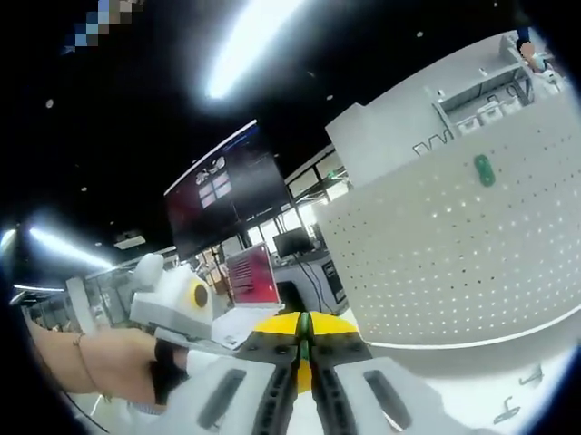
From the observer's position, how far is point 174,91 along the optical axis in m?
1.302

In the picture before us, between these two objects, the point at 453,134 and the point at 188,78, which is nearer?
the point at 188,78

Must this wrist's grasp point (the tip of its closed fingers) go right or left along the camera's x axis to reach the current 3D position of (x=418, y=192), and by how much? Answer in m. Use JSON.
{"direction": "right", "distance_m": 0.169}

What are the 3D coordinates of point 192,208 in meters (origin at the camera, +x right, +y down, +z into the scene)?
(-0.456, -0.058, 0.710)

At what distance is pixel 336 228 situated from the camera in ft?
1.294

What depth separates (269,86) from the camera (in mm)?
1817

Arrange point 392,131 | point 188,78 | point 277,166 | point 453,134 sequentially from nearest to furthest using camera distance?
point 277,166, point 188,78, point 453,134, point 392,131

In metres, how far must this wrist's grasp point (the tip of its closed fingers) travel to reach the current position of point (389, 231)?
0.233

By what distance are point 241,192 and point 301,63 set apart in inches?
75.97

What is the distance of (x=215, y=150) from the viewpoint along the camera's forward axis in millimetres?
661

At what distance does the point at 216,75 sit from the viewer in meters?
1.276

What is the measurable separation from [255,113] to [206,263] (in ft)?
12.714

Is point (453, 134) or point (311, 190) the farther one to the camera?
point (311, 190)

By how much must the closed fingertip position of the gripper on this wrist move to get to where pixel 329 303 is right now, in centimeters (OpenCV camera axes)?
(36.9, 104.6, 231.9)

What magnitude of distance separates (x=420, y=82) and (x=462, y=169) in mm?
2851

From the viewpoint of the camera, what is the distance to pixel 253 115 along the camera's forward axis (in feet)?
7.344

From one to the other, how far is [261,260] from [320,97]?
246.2cm

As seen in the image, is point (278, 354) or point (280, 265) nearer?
point (278, 354)

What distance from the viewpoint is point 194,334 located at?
13.1 cm

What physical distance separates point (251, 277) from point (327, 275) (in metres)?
1.821

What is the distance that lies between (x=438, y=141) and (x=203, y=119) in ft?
10.055

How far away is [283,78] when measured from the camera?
1757 millimetres

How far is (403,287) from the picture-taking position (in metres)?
0.309

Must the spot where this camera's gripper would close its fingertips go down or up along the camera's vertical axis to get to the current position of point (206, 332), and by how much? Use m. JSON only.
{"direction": "down", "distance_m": 0.051}

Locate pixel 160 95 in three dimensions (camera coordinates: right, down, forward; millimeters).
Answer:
(-1465, -1316, 1234)

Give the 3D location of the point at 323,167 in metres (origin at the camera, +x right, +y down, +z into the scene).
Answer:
(0.474, -1.226, 4.100)

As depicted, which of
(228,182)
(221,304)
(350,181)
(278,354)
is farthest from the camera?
(221,304)
